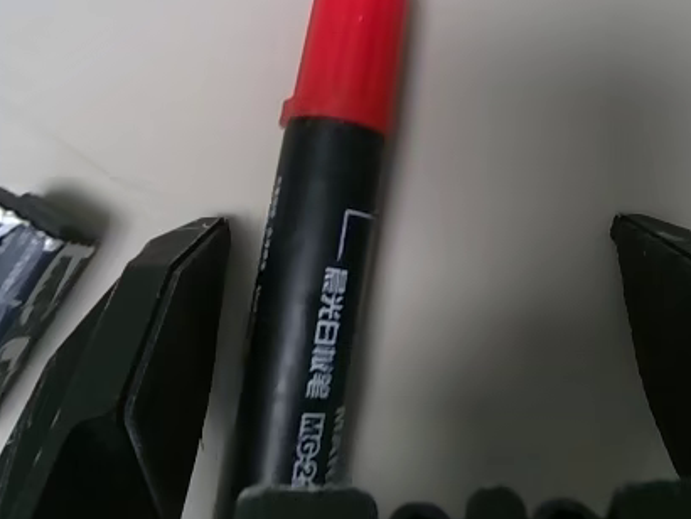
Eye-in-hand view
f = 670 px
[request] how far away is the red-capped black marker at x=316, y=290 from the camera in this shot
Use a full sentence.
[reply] The distance from the camera to the red-capped black marker at x=316, y=290 is 10.8 cm.
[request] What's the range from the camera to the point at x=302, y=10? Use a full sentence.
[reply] From where the picture was taken, the point at x=302, y=10 is about 12.1 cm away.
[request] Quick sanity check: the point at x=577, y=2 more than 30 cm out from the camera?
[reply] No.
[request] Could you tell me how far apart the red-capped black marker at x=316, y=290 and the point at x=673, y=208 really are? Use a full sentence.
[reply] The point at x=673, y=208 lies at a distance from the red-capped black marker at x=316, y=290 of about 6.9 cm.
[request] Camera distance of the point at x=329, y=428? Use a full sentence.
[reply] The point at x=329, y=428 lies at roughly 11.0 cm from the camera.
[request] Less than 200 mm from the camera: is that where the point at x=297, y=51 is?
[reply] Yes.
